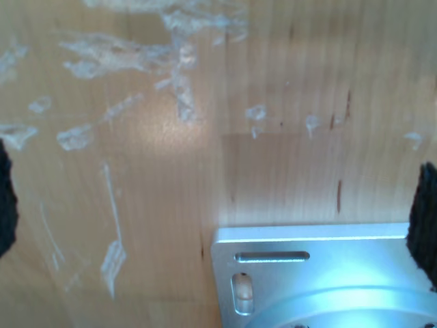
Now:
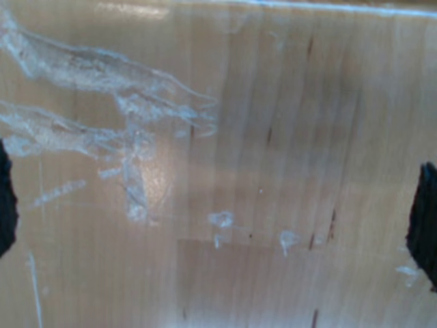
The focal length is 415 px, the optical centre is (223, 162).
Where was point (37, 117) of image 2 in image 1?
[99, 42]
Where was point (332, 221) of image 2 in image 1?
[348, 102]
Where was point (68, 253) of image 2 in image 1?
[134, 157]
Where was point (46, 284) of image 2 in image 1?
[118, 187]
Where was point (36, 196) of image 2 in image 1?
[104, 111]
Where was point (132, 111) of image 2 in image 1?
[176, 26]
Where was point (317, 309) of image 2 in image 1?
[340, 180]
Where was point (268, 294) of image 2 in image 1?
[299, 173]
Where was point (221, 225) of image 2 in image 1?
[256, 117]
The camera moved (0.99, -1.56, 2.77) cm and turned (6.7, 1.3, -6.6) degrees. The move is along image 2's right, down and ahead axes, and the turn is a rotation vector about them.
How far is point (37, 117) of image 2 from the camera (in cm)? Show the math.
In image 1: (99, 42)
Lens distortion: small
Without the rotation = (99, 42) rotated by (-6.7, -1.3, 6.6) degrees = (104, 79)
Parallax in x = 104 - 37 = 67 px
Pixels from centre = 104 - 223 = -119 px
Depth = (focal length * move right - pixels from centre * move ahead) / parallax = (415 * 0.99 - (-119) * 2.77) / 67 = (410.85 - (-329.63)) / 67 = 740.48 / 67 = 11.1 cm
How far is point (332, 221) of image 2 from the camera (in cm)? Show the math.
In image 1: (348, 102)
Lens distortion: small
Without the rotation = (348, 102) rotated by (-6.7, -1.3, 6.6) degrees = (340, 165)
Parallax in y = 165 - 221 = -56 px
Pixels from centre = 165 - 162 = 3 px
Depth = (focal length * move down - pixels from centre * move ahead) / parallax = (415 * (-1.56) - 3 * 2.77) / (-56) = (-647.4 - 8.31) / (-56) = -655.71 / (-56) = 11.7 cm
